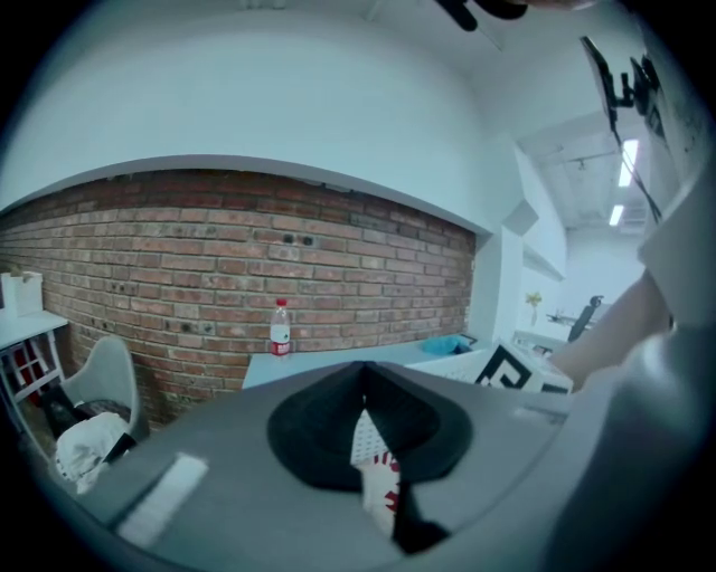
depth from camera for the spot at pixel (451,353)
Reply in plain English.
That's 689 millimetres.
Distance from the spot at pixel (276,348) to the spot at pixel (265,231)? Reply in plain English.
413 millimetres or so.
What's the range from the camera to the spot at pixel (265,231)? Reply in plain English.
About 556 millimetres from the camera.
